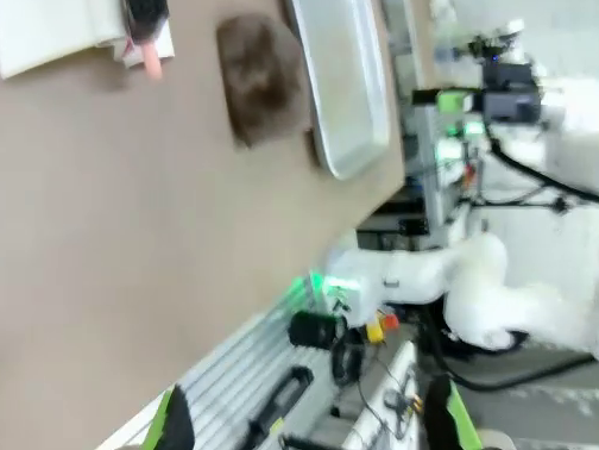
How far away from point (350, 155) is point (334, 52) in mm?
186

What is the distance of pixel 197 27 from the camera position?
1.475 ft

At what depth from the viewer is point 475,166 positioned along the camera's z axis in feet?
6.823

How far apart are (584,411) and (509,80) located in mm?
3450

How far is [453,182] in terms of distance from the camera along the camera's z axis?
2.081 metres

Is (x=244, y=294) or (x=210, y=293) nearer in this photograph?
(x=210, y=293)

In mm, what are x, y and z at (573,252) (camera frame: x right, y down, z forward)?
(2362, 199, 3194)

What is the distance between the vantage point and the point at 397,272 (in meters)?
0.914

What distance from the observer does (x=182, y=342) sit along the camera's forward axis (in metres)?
0.438

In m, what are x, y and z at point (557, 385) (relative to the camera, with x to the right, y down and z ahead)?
(2.292, 1.345, 3.126)

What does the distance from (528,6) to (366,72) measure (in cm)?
299.1

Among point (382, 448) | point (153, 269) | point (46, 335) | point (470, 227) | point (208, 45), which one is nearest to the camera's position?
point (46, 335)

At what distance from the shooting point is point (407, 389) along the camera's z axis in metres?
1.196

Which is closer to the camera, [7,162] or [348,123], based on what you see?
[7,162]

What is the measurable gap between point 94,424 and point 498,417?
3475 millimetres

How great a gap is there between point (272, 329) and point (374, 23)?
0.680 metres

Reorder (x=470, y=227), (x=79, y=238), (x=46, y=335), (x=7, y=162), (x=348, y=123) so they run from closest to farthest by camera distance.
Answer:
1. (x=7, y=162)
2. (x=46, y=335)
3. (x=79, y=238)
4. (x=348, y=123)
5. (x=470, y=227)

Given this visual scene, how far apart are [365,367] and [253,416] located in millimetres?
472

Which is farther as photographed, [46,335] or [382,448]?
[382,448]

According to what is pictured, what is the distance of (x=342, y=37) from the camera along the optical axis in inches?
29.68

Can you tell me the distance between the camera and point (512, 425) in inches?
112.41

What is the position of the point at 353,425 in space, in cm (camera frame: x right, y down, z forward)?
(13.7, 48.3, 96.4)

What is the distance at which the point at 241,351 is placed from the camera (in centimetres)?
74.6
